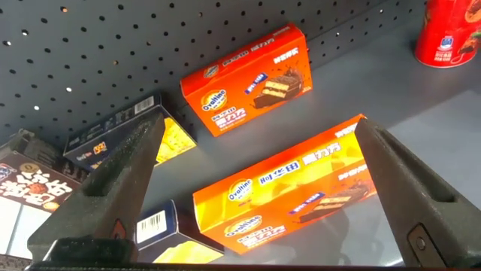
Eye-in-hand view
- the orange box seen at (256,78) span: 0.172 metres
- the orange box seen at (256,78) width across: 0.104 metres
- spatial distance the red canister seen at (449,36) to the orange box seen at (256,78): 0.238 metres
